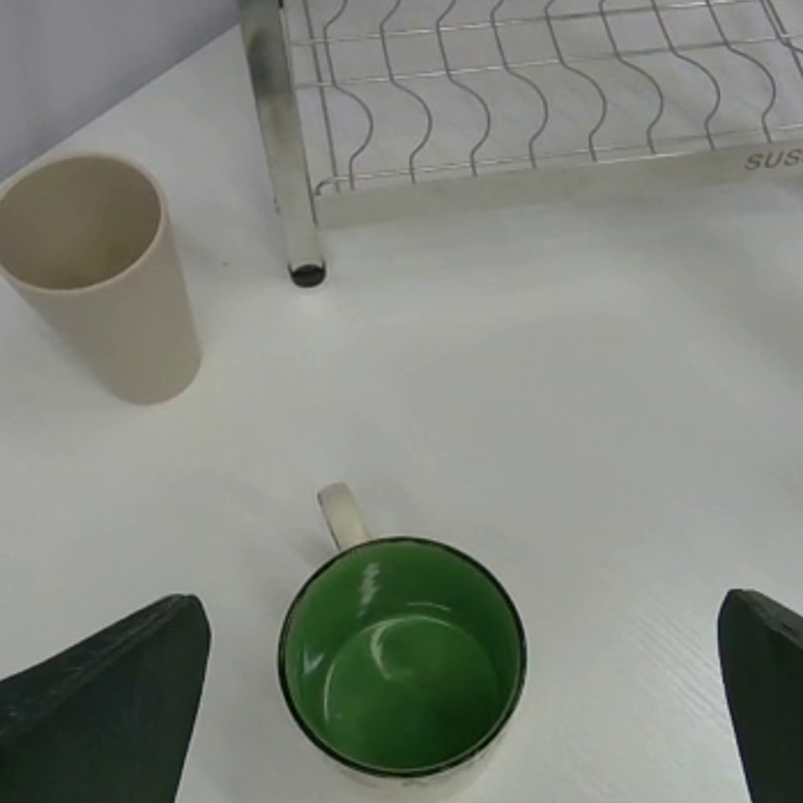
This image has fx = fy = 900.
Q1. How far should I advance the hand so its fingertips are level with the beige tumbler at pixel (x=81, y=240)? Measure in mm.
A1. Ignoring sideways offset, the beige tumbler at pixel (x=81, y=240) is ahead of the fingertips along the gripper's pointing direction by 339 mm.

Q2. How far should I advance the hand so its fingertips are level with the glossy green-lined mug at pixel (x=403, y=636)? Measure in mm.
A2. Ignoring sideways offset, the glossy green-lined mug at pixel (x=403, y=636) is ahead of the fingertips along the gripper's pointing direction by 168 mm.

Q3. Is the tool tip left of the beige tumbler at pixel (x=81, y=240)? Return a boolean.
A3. false

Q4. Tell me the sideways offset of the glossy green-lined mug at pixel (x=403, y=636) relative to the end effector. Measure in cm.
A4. The side offset from the fingertips to the glossy green-lined mug at pixel (x=403, y=636) works out to 2.9 cm to the left.

